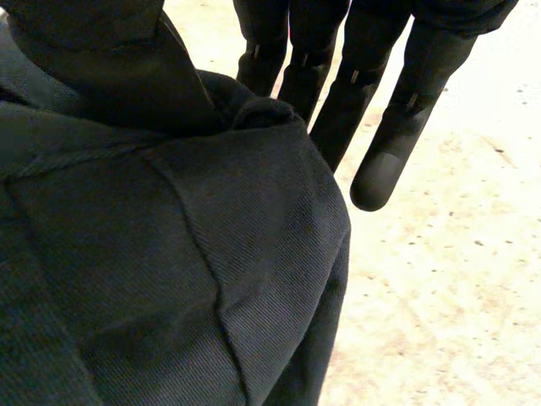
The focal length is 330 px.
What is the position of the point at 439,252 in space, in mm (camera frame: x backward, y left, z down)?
(-509, -265, 80)

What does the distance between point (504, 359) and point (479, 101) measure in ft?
1.281

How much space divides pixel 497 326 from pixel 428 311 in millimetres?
94

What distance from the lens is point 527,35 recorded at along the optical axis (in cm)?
52.3

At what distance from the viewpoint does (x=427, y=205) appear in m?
0.521

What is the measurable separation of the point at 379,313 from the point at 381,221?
143 millimetres

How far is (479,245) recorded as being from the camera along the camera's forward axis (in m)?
0.498

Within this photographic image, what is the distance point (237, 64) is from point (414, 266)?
1.528ft

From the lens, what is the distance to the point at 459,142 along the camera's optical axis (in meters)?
0.523

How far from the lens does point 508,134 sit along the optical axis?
51.0 cm

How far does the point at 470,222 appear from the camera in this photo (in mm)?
505

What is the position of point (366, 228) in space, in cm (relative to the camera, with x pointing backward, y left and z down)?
(-53.4, -15.8, 4.6)

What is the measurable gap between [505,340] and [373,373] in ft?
0.637

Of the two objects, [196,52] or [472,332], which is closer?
[472,332]

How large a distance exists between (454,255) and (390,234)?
0.097 m

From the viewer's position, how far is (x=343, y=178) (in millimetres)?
552

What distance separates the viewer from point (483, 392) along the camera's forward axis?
474mm

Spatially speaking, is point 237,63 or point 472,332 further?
point 237,63

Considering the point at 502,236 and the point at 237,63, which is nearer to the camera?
the point at 502,236

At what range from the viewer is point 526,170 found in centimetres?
49.9

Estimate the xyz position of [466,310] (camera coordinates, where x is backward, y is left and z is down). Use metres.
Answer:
(-0.491, -0.295, 0.164)
